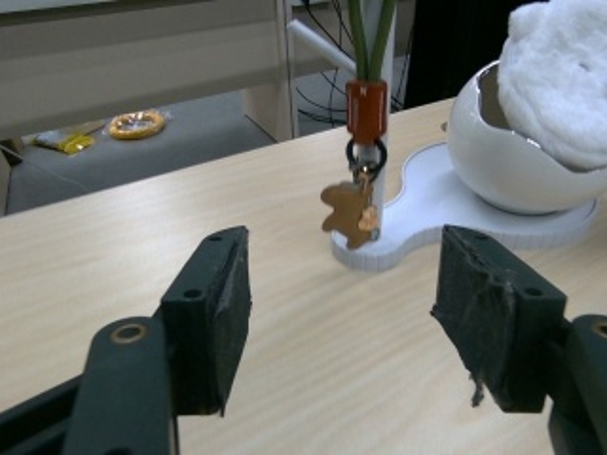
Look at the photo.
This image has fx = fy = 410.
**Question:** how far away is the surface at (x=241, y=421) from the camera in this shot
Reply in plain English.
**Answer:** Along the camera's viewing axis, the surface at (x=241, y=421) is 0.217 m out.

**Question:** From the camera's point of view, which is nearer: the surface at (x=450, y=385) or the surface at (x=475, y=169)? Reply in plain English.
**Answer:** When the surface at (x=450, y=385) and the surface at (x=475, y=169) are compared by distance to the camera, the closer is the surface at (x=450, y=385).

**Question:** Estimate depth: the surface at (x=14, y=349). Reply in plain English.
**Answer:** The depth of the surface at (x=14, y=349) is 0.262 m.

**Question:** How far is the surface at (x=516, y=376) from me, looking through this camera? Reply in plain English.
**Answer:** The depth of the surface at (x=516, y=376) is 0.074 m.

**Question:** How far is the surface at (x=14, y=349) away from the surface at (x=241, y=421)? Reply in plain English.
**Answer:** Measured point to point, the surface at (x=14, y=349) and the surface at (x=241, y=421) are 0.159 m apart.

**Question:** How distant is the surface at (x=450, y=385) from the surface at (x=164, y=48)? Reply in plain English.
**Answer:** Measured point to point, the surface at (x=164, y=48) and the surface at (x=450, y=385) are 1.446 m apart.

